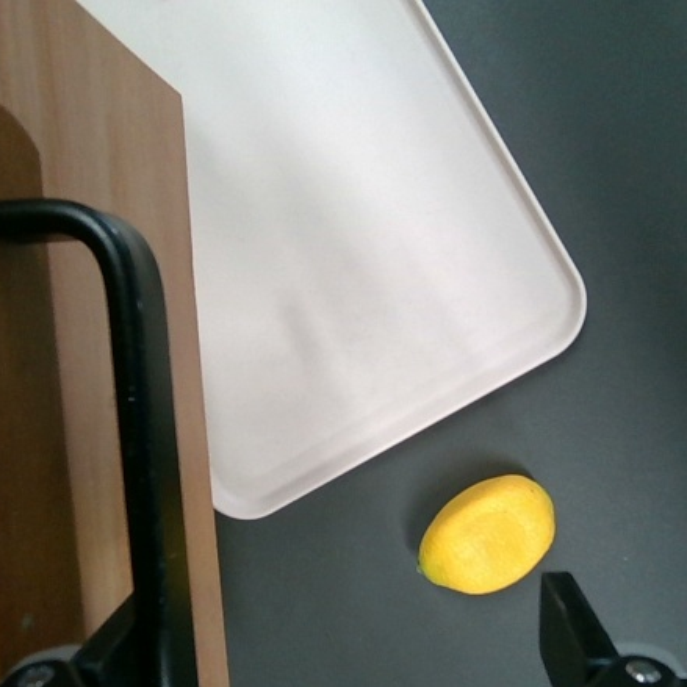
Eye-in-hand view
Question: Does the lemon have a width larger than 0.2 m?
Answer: No

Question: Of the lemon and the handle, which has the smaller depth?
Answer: The handle

